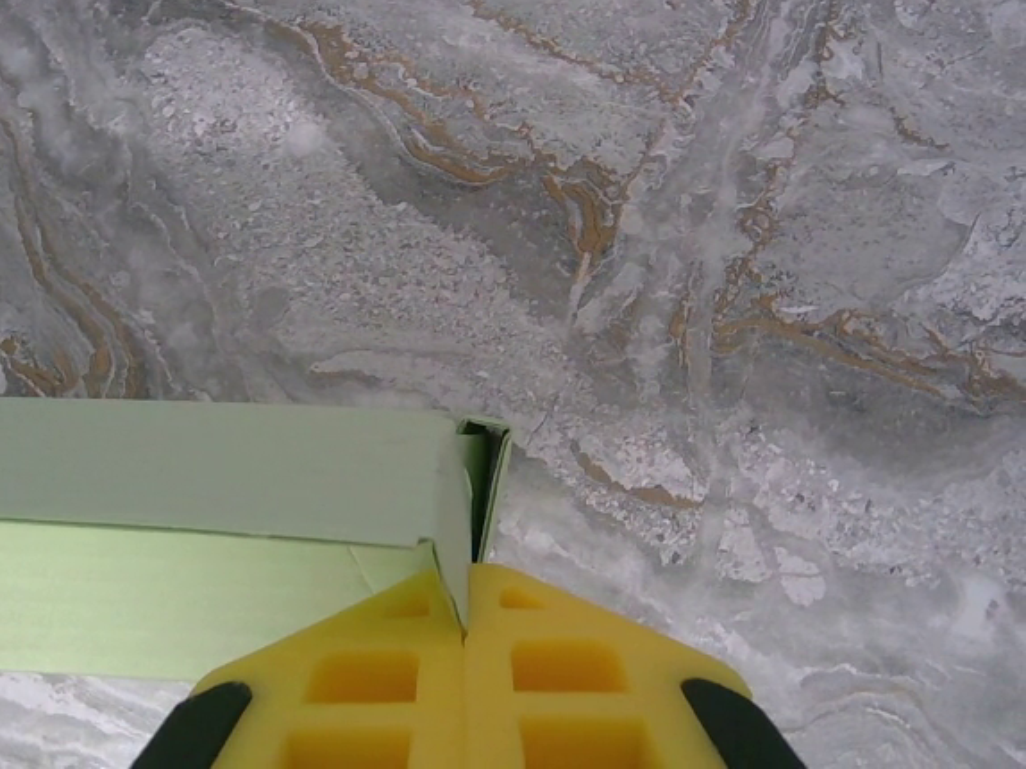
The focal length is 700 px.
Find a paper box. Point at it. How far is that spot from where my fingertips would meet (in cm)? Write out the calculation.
Where the fingertips would meet: pixel (464, 605), depth ≈ 9.3 cm
Paper box: pixel (272, 519), depth ≈ 9.1 cm
Ahead = object depth − fingertip depth = 9.1 − 9.3 = -0.2 cm
Right of the fingertips ≈ -2.5 cm
Down from the fingertips ≈ -1.2 cm
Straight-line distance = √(ahead² + right² + down²) = √((-0.2)² + (-2.5)² + (-1.2)²) = 2.8 cm
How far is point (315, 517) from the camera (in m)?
0.090
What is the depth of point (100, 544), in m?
0.107
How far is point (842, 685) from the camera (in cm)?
18.7
